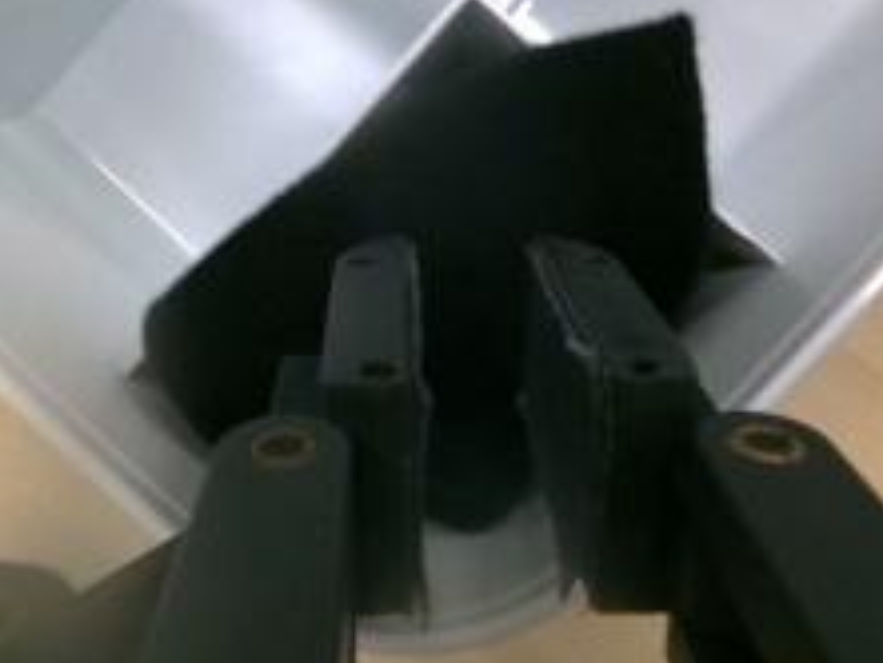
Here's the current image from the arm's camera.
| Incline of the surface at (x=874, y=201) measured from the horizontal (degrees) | 89 |
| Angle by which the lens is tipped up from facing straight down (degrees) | 8 |
